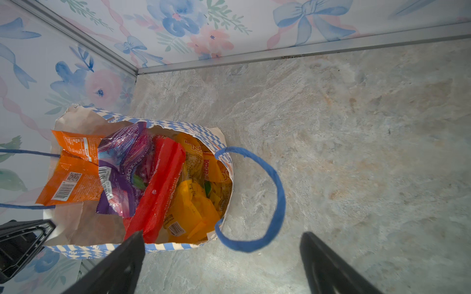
Does moving the red pack a short way to the left in the image take it farther from the orange pouch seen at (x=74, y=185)?
no
To drag a cursor across this photo from the red pack to the orange pouch, which way would you move the mouse, right or left?
left
